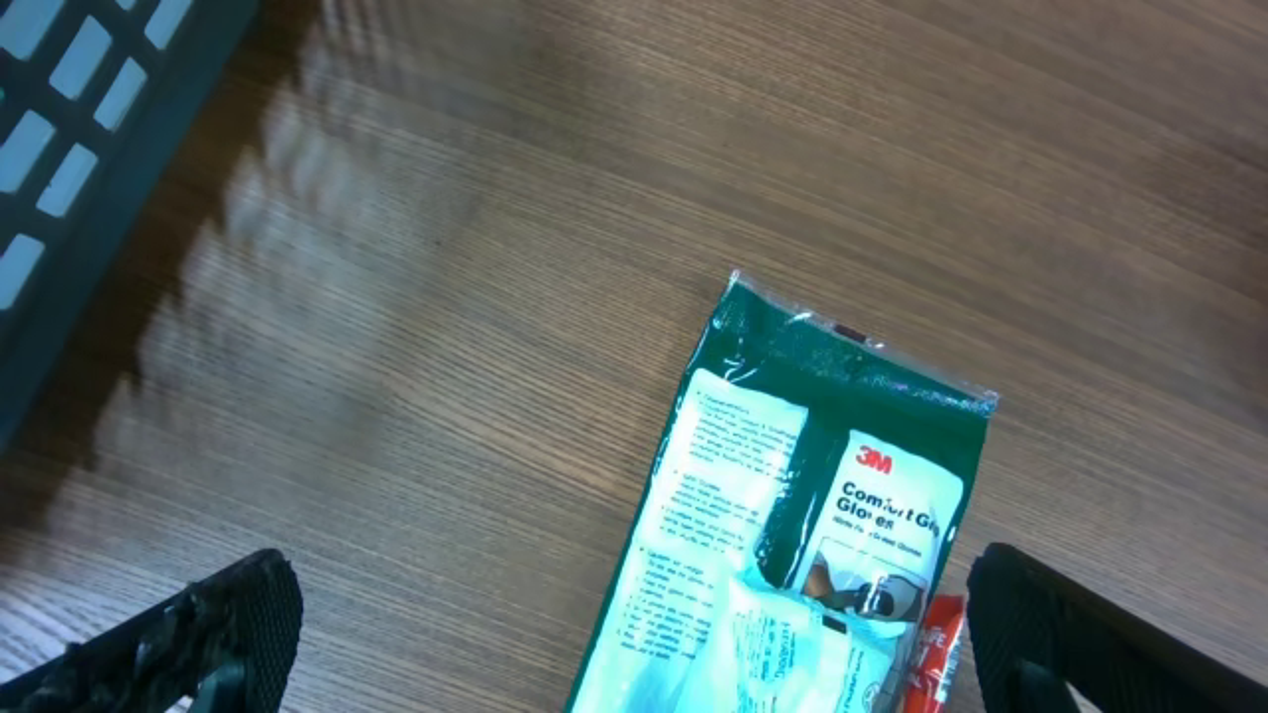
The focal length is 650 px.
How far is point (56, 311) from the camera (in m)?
0.256
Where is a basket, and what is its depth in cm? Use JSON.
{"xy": [80, 119], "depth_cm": 23.1}
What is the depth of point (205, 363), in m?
0.269
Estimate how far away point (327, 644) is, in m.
0.255
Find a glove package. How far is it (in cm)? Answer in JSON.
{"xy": [813, 535], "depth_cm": 26.6}
